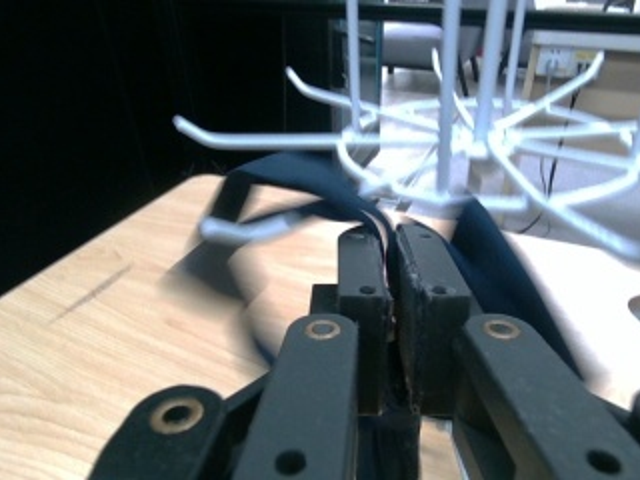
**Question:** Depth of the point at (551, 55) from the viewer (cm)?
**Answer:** 121.8 centimeters

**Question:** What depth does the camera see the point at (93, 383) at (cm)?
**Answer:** 32.5 centimeters

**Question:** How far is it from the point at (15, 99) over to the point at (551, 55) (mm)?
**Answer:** 1374 millimeters

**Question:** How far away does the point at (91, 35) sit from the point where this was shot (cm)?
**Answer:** 109.9 centimeters

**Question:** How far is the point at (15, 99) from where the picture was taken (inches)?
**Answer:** 38.7 inches

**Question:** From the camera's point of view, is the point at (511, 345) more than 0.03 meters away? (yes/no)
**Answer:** yes

